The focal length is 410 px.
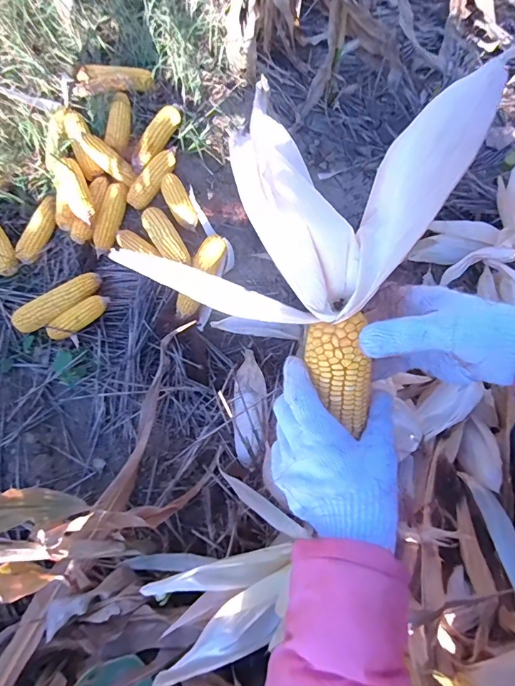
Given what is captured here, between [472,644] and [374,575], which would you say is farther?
[472,644]

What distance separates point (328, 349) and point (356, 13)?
906mm

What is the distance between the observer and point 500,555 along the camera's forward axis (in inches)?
22.10

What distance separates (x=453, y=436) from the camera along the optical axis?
25.15 inches

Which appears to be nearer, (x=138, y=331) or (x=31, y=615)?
(x=31, y=615)

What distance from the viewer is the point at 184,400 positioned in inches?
32.24

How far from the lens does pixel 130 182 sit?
0.960 metres

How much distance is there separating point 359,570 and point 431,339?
15.9 centimetres

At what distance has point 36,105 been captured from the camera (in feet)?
3.287

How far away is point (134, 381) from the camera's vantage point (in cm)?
81.7

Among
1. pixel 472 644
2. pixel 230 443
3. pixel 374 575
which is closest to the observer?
pixel 374 575

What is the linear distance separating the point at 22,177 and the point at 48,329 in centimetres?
42.0

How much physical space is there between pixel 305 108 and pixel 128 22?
53.9 centimetres

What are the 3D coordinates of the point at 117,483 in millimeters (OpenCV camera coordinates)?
(-240, 240, 700)

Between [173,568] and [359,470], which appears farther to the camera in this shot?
[173,568]

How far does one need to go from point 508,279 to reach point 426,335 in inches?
22.67

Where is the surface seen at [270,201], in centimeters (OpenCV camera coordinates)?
(1.0, -10.7, 30.9)

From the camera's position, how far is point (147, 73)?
1.054m

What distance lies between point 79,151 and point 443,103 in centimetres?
95.6

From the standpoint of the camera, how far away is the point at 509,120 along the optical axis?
1080 mm

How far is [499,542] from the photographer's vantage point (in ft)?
1.858

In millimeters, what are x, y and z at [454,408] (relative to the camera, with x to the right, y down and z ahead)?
(303, 101, 631)

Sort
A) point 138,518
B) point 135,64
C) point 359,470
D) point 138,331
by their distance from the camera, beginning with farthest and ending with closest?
point 135,64 > point 138,331 > point 138,518 > point 359,470
